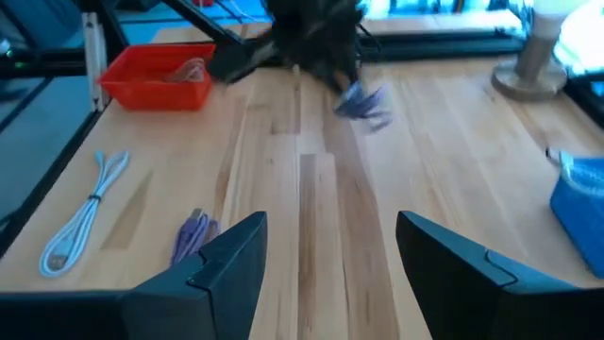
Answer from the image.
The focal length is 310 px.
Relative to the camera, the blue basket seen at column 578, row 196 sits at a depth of 0.291 m.
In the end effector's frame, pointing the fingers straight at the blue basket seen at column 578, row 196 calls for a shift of 0.249 m to the right and 0.071 m down.
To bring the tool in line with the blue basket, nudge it right.
